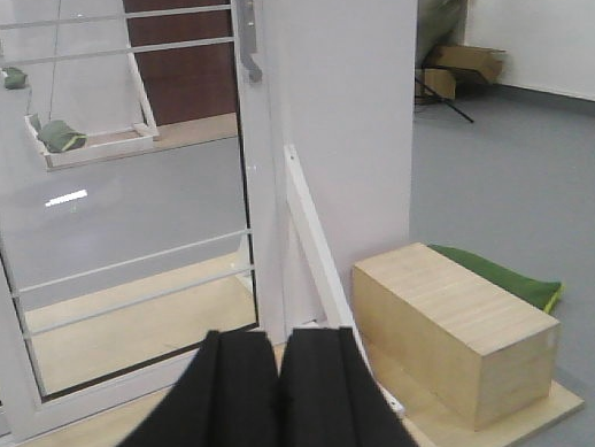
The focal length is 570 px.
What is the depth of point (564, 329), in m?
1.635
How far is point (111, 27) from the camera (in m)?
1.147
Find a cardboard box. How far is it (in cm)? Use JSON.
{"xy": [463, 336], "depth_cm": 125.0}
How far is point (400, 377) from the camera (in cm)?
144.1
